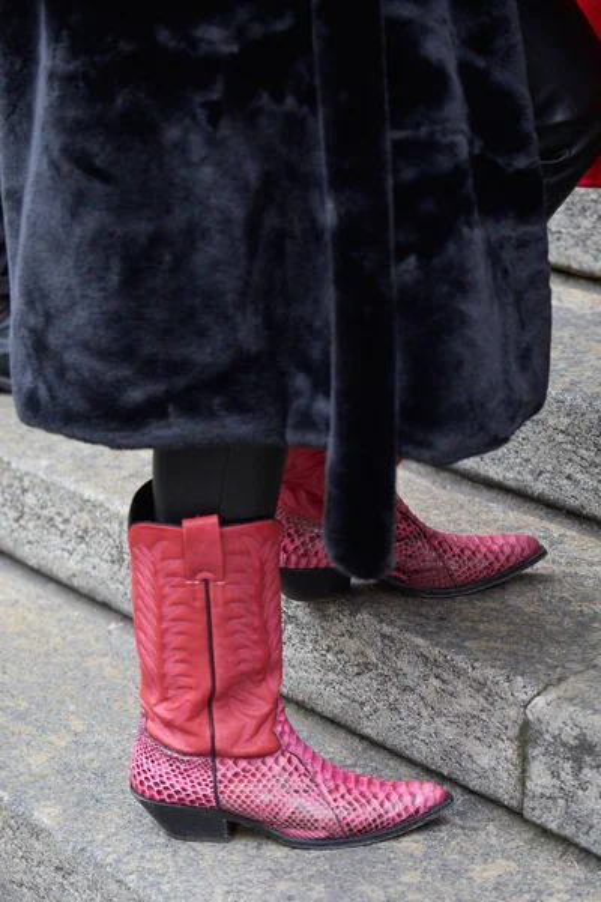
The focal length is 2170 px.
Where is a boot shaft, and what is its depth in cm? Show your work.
Pixel: (208, 633)
Endpoints: (199, 519), (220, 753)
Size in pixels = sqrt((220 - 199)^2 + (753 - 519)^2) = 235 px
True size: about 21.1 cm
Depth = focal length * true size / size in pixels = 2170 * 21.1 / 235 = 194.8 cm
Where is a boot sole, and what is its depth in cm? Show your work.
Pixel: (229, 823)
Endpoints: (141, 805), (448, 808)
Size in pixels = sqrt((448 - 141)^2 + (808 - 805)^2) = 307 px
True size: about 28.7 cm
Depth = focal length * true size / size in pixels = 2170 * 28.7 / 307 = 202.9 cm
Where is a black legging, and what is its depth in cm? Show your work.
Pixel: (218, 483)
Endpoints: (154, 487), (281, 477)
Size in pixels = sqrt((281 - 154)^2 + (487 - 477)^2) = 127 px
True size: about 11.1 cm
Depth = focal length * true size / size in pixels = 2170 * 11.1 / 127 = 189.7 cm
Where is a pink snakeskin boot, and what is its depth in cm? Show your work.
Pixel: (235, 699)
Endpoints: (135, 498), (313, 847)
Size in pixels = sqrt((313 - 135)^2 + (847 - 498)^2) = 392 px
True size: about 35.7 cm
Depth = focal length * true size / size in pixels = 2170 * 35.7 / 392 = 197.6 cm
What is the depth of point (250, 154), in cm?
170.7
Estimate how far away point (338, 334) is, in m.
1.694
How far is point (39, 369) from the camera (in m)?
1.794
